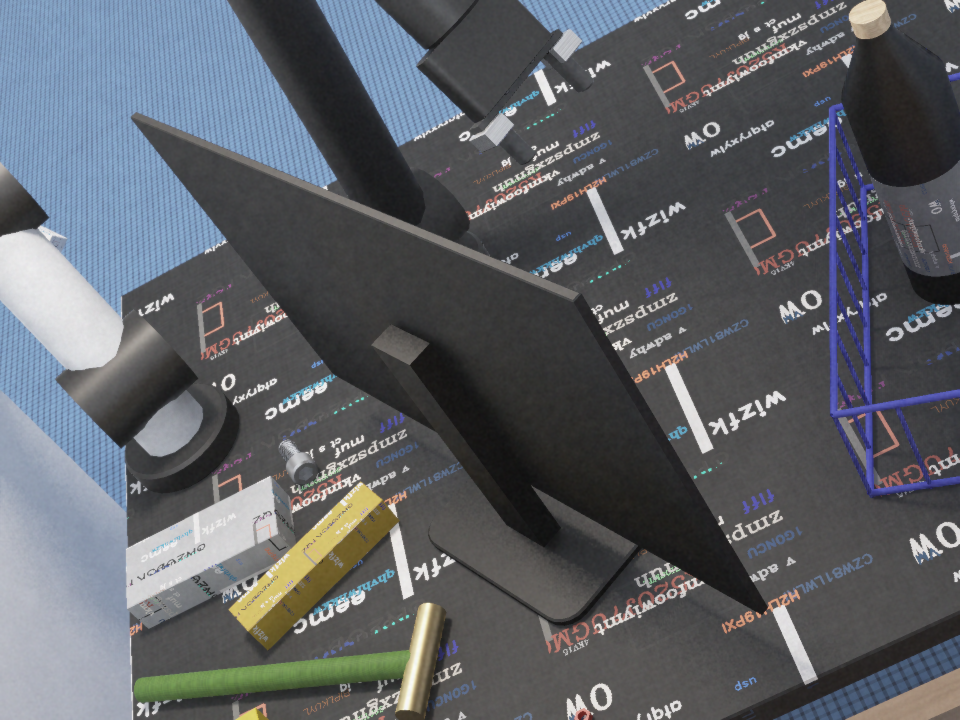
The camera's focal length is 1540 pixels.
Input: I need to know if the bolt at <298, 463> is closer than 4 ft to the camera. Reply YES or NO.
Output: NO
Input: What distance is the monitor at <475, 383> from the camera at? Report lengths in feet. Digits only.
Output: 4.2
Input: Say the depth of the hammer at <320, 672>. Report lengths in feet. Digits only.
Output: 4.7
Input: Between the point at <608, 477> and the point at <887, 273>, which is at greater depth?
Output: point at <887, 273>
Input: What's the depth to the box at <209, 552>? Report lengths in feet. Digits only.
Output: 5.2
